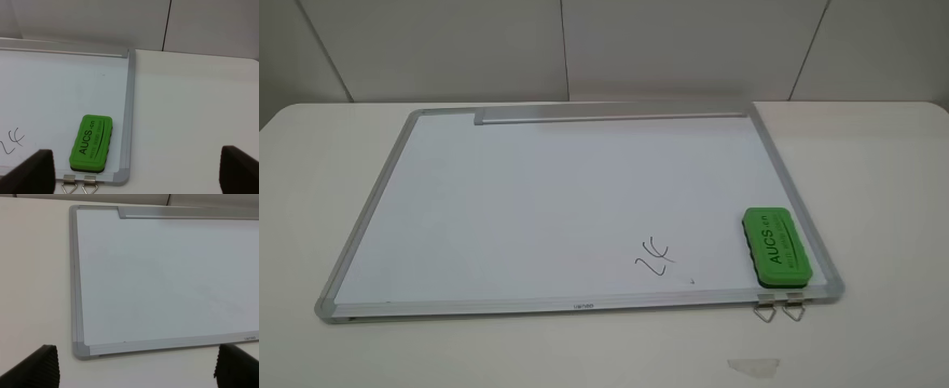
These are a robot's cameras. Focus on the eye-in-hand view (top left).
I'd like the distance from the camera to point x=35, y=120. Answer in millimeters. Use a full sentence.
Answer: The z-distance from the camera to point x=35, y=120 is 475 mm.
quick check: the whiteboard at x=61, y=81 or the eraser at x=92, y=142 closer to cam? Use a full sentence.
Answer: Of the whiteboard at x=61, y=81 and the eraser at x=92, y=142, the camera is closer to the eraser.
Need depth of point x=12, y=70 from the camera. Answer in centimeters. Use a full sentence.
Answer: Point x=12, y=70 appears at a camera distance of 56.8 cm.
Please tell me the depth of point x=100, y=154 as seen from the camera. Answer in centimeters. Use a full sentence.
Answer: Measured from the camera, point x=100, y=154 is 40.3 cm away.
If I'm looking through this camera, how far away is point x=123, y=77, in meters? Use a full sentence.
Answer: From where the picture was taken, point x=123, y=77 is about 0.562 m away.
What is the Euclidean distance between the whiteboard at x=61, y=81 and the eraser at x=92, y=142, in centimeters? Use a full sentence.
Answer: In the real scene, the whiteboard at x=61, y=81 and the eraser at x=92, y=142 are separated by 19.2 cm, point to point.
